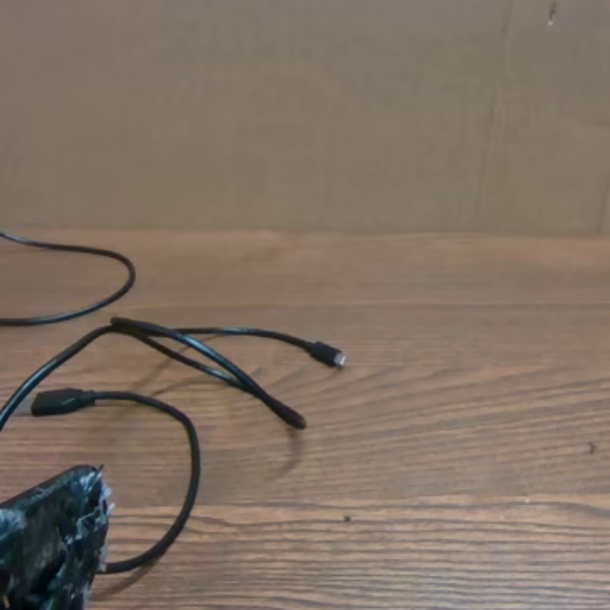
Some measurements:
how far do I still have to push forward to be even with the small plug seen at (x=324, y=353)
About 0.279 m along the axis.
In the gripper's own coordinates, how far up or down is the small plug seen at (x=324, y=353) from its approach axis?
Go 0.138 m down.
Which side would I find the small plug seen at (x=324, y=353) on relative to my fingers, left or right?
From what I can see, left.
